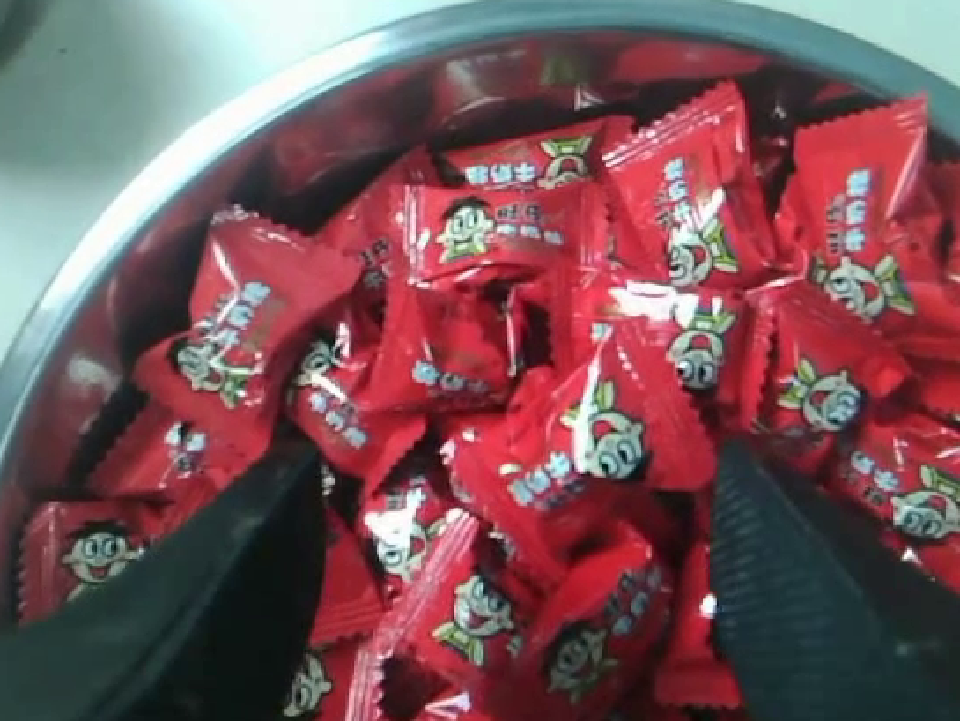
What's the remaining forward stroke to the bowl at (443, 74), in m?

Around 0.069m.

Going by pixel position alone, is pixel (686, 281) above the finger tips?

Yes.

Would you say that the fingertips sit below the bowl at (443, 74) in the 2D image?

Yes.

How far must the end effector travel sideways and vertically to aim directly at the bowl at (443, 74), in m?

0.014m left, 0.049m up.

